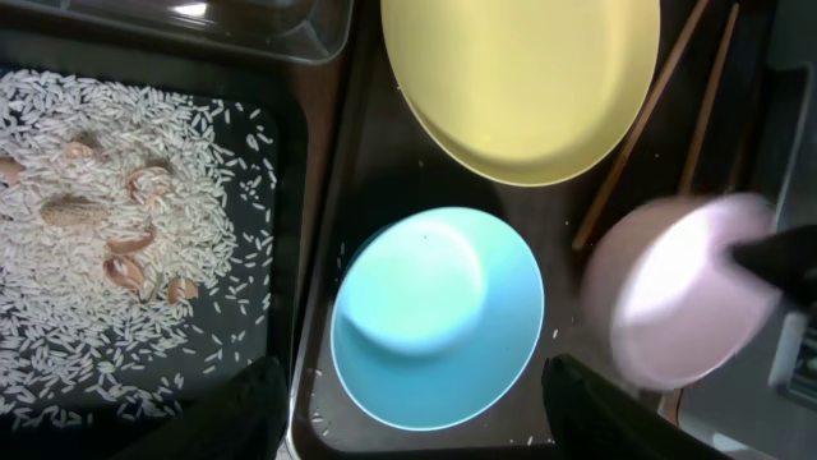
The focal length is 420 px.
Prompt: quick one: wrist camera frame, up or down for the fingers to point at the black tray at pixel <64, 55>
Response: Direction: up.

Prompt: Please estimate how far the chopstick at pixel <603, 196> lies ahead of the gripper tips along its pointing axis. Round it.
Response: About 0.20 m.

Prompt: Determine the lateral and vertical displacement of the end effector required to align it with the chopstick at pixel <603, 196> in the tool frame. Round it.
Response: Move the gripper 0.14 m right and 0.03 m down.

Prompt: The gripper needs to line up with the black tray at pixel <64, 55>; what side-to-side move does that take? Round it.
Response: Estimate: 0.15 m left.

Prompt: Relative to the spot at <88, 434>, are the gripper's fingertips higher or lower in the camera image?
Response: In the camera image, the gripper's fingertips appear higher than the spot at <88, 434>.

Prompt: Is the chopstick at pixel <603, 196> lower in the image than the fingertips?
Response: No.

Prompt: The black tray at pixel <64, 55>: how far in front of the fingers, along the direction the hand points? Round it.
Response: Around 0.12 m to go.

